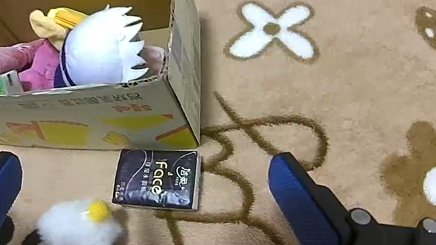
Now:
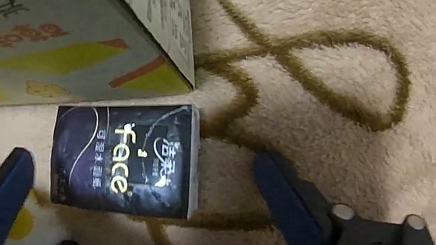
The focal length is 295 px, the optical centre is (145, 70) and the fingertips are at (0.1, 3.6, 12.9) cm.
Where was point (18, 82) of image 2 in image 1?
[104, 131]
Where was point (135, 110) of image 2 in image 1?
[166, 153]
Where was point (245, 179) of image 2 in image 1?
[225, 193]
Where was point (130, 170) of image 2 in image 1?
[163, 182]
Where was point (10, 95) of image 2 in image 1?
[87, 141]
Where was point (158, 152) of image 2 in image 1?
[179, 173]
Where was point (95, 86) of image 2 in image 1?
[146, 138]
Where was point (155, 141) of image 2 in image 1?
[177, 168]
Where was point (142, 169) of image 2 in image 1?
[169, 181]
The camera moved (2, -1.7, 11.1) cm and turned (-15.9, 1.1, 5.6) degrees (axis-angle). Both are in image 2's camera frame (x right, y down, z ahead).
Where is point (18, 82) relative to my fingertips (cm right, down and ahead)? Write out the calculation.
Same point in image 1: (104, 131)
Lens distortion: too large to triangulate
Estimated depth ≈ 11.8 cm
Right of the camera ≈ -5.5 cm
Down from the camera ≈ 0.5 cm
Offset = (right, down, depth) - fingertips = (-5.5, 0.5, 11.8) - (0.1, 3.6, 12.9) = (-5.6, -3.1, -1.1) cm
If I closed now, would that point be between the fingertips? no
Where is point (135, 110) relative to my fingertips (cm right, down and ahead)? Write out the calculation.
Same point in image 1: (166, 153)
Lens distortion: too large to triangulate
Estimated depth ≈ 12.0 cm
Right of the camera = (x - centre x) * depth / focal length = (135 - 145) * 12.0 / 295 = -0.4 cm
Down from the camera = (y - centre y) * depth / focal length = (110 - 70) * 12.0 / 295 = 1.6 cm
Offset = (right, down, depth) - fingertips = (-0.4, 1.6, 12.0) - (0.1, 3.6, 12.9) = (-0.5, -2.0, -0.9) cm
If I closed now, would that point be between the fingertips? no
